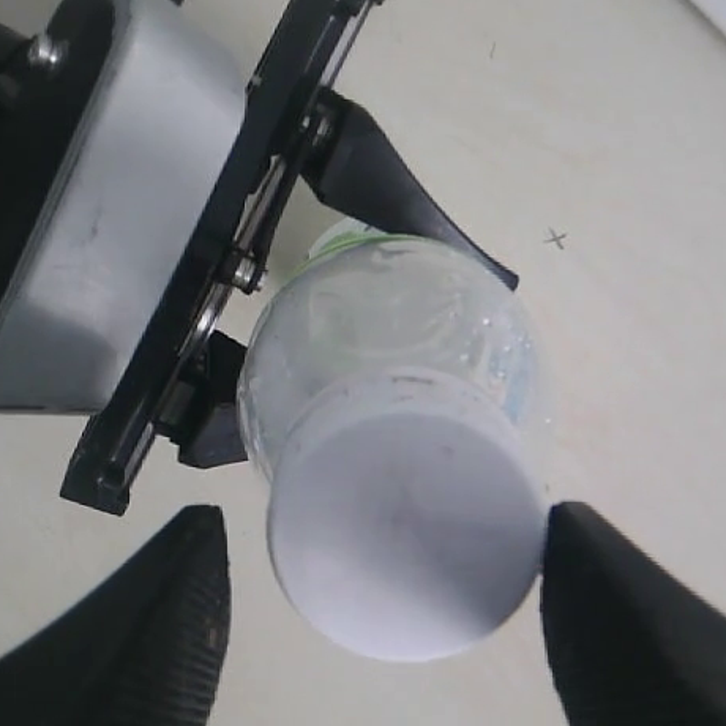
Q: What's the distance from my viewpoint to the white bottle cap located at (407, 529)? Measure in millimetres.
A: Relative to the camera, the white bottle cap located at (407, 529) sits at a depth of 108 mm.
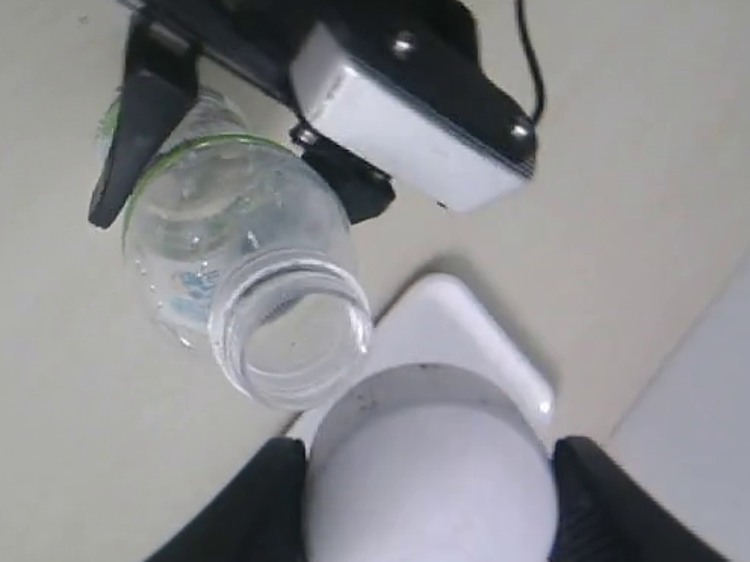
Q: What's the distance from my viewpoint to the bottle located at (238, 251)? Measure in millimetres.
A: Relative to the camera, the bottle located at (238, 251) sits at a depth of 200 mm.
